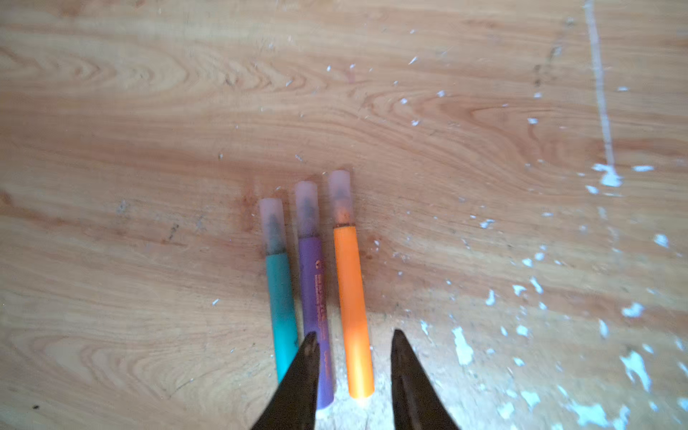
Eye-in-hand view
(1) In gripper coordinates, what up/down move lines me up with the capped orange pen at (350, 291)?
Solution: You'd move 0.023 m down.
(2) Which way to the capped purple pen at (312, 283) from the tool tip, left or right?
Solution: Easy: left.
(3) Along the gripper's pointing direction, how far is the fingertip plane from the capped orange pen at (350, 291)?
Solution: It's 0.051 m.
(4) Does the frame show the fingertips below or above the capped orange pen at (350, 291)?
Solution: The fingertips appear below the capped orange pen at (350, 291) in the frame.
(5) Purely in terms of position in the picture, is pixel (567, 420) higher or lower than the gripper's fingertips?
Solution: Pixel (567, 420) is lower in the picture.
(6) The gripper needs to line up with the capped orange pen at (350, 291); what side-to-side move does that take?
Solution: Roughly 0.002 m to the right.
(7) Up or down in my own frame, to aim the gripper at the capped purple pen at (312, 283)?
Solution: It's down in the gripper's frame.
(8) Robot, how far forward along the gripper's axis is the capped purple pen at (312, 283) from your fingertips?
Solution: 0.055 m from the fingertips.
